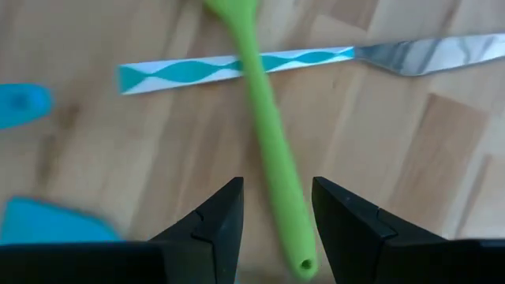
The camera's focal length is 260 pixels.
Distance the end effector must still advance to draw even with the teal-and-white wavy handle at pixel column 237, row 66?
4.0 centimetres
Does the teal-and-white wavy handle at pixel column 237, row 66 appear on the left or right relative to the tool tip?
left
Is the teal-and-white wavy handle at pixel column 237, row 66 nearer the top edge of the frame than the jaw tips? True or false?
true
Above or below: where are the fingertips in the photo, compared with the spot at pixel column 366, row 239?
above
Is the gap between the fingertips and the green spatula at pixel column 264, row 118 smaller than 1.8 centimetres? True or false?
false
